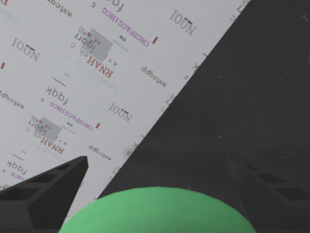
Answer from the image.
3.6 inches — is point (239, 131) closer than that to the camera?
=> No.
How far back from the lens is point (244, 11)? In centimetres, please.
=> About 10.0 centimetres.
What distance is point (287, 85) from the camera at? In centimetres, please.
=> About 11.4 centimetres.
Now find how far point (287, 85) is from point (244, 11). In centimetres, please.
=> About 5.7 centimetres.
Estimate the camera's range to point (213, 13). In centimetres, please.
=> About 10.0 centimetres.
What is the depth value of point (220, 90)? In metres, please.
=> About 0.115 metres.
